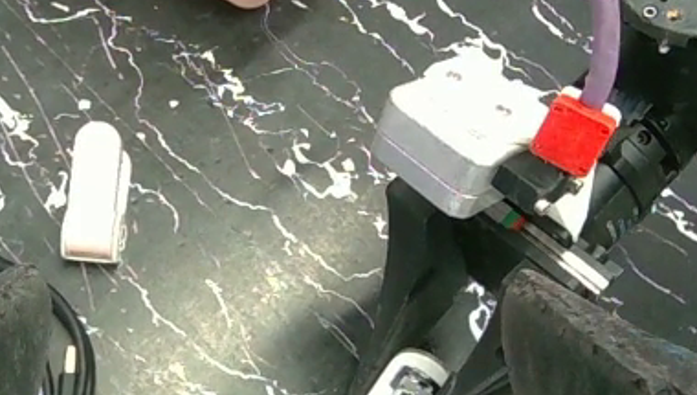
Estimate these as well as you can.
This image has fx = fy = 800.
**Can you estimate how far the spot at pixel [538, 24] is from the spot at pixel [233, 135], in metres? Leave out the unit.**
0.21

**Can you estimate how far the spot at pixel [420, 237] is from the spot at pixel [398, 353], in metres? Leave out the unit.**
0.07

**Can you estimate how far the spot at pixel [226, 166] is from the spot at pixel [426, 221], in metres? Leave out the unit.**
0.16

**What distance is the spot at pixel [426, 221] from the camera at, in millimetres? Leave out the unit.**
302

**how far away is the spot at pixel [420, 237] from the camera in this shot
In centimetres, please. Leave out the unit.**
31

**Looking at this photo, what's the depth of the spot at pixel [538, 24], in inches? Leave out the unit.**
20

